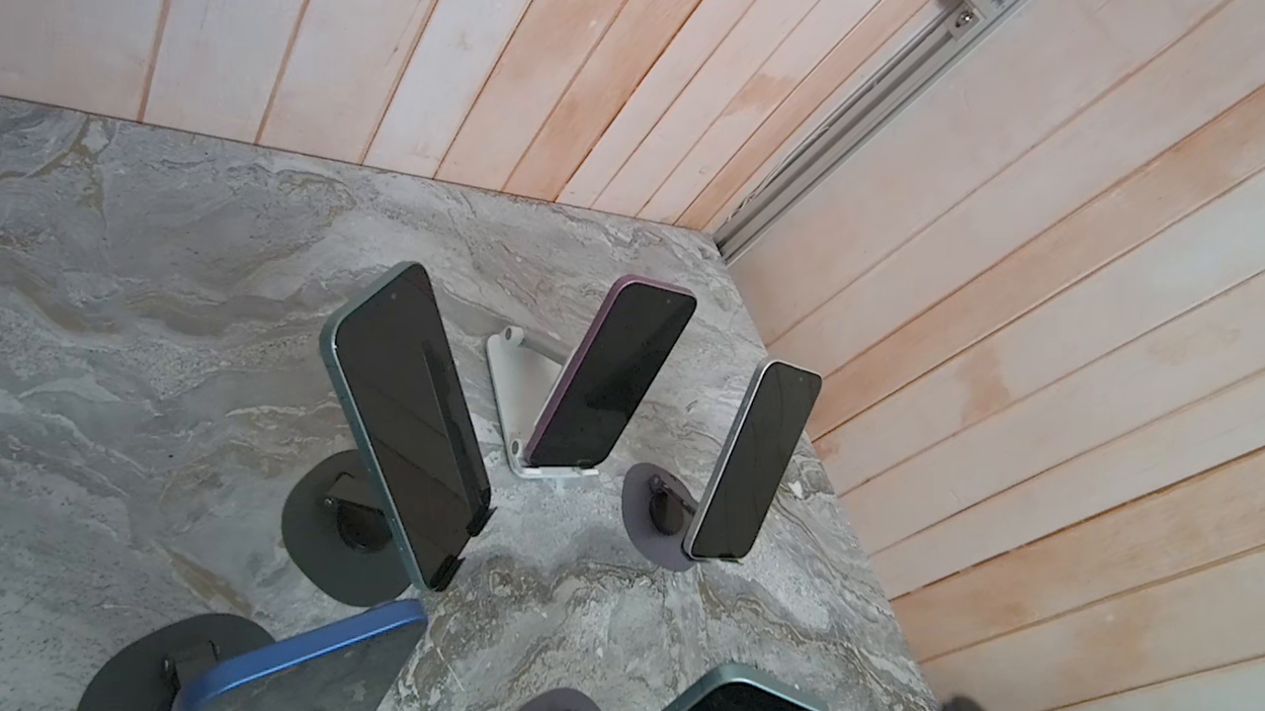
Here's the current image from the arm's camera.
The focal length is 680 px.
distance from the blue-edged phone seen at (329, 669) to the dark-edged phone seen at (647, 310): 27 cm.
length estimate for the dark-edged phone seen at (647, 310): 15 cm.
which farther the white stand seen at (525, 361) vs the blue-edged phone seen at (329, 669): The white stand.
